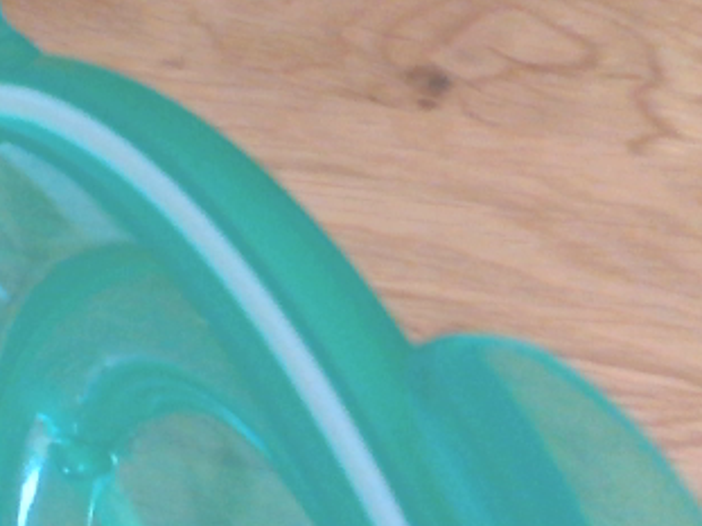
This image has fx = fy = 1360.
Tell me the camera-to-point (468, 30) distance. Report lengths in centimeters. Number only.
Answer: 34.7
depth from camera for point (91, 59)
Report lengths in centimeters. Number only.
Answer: 34.6
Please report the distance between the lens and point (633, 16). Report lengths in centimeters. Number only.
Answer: 34.7
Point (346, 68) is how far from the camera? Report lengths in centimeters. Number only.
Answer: 34.8
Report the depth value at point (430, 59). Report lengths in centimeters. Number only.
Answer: 34.8
